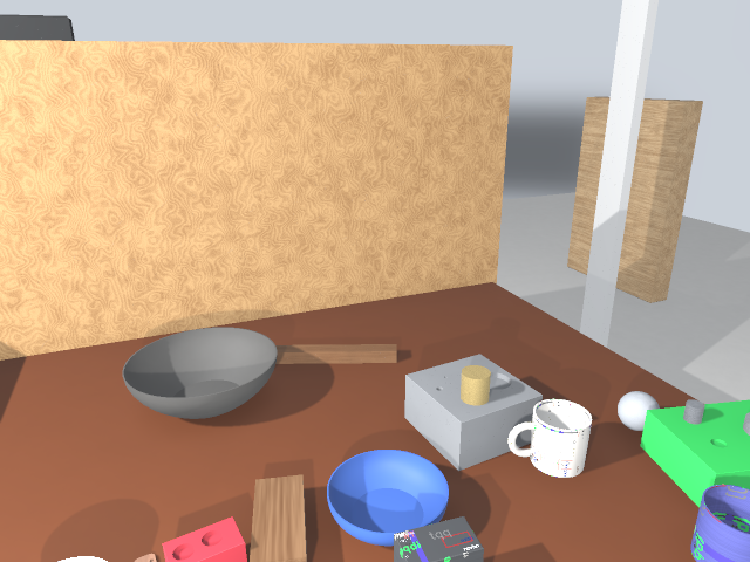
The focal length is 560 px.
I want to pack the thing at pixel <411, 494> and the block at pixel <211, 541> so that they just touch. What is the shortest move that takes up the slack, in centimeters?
10
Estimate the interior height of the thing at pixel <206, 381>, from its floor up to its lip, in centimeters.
7
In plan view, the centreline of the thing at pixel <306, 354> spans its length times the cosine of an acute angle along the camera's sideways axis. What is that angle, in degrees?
0
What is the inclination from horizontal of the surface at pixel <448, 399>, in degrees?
0
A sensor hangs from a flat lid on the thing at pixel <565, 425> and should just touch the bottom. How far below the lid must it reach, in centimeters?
7
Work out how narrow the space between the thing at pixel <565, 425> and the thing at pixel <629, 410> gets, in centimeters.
9
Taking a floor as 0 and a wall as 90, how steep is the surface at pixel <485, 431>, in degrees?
90
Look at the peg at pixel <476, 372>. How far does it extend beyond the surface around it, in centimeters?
4
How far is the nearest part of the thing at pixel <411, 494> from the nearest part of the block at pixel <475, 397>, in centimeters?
5
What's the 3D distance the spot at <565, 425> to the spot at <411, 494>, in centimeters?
24
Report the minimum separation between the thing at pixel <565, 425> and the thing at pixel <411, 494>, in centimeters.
11
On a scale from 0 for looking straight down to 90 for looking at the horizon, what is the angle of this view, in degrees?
70
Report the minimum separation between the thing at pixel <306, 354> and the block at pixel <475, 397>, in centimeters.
16
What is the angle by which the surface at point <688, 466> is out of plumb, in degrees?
0
